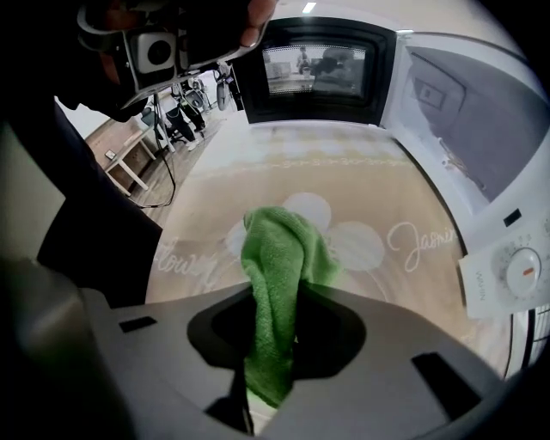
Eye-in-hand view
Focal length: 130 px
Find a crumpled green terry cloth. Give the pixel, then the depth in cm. 279,253, 10 cm
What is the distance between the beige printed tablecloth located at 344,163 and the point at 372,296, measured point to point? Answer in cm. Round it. Approximately 20 cm
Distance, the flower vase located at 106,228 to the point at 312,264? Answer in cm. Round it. Flower vase not found
